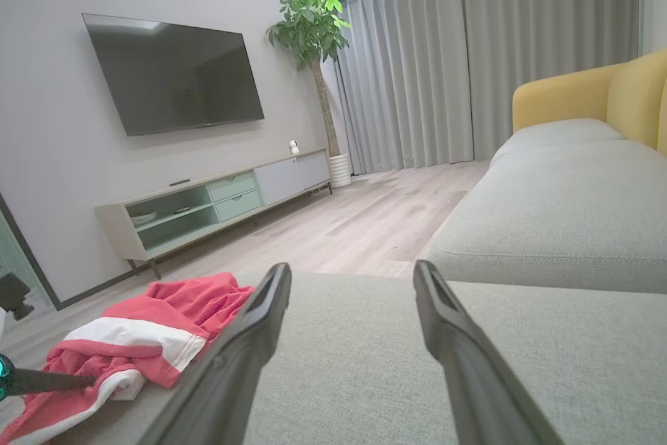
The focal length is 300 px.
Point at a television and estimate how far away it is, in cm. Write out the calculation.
Pixel: (176, 68)
Edge pixels: (168, 23), (181, 128)
Apparent size = sqrt((181 - 168)^2 + (128 - 23)^2) = 106 px
Actual size ≈ 73.4 cm
Distance from the camera = focal length * actual size / apparent size = 300 * 73.4 / 106 = 207.7 cm
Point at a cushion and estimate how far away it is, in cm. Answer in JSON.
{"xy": [585, 215], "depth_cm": 55.8}
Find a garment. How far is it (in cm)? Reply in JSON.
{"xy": [140, 343], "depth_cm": 34.3}
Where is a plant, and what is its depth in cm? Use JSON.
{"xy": [307, 33], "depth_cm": 304.1}
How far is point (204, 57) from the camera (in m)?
2.340
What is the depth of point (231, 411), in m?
0.063
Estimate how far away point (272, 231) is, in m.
2.394
